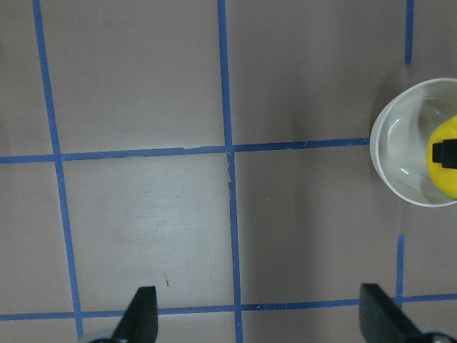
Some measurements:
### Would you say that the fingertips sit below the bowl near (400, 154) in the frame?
yes

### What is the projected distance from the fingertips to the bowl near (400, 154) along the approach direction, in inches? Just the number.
12.1

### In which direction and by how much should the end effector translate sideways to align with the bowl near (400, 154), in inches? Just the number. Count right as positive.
+8.7

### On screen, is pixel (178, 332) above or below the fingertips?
below

